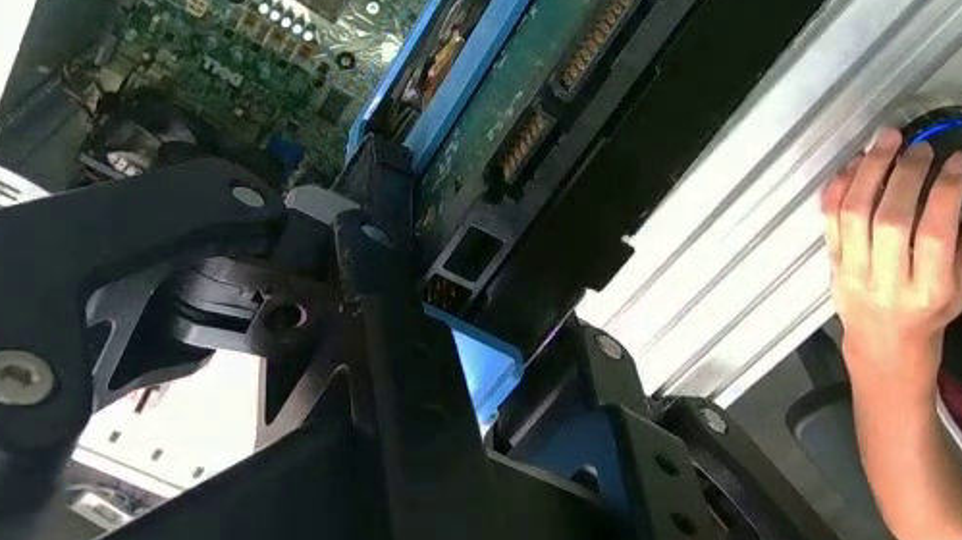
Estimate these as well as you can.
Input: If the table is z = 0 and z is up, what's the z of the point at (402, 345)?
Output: 0.405 m.
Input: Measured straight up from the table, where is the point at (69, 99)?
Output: 0.085 m.
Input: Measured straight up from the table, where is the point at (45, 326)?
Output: 0.418 m.
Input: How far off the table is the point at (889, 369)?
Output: 0.034 m.
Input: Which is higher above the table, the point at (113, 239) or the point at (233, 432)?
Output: The point at (113, 239).
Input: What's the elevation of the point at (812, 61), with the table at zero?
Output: 0.000 m.
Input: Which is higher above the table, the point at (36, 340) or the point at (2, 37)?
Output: The point at (36, 340).
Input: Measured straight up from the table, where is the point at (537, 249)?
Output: 0.374 m.
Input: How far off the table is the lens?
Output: 0.476 m.
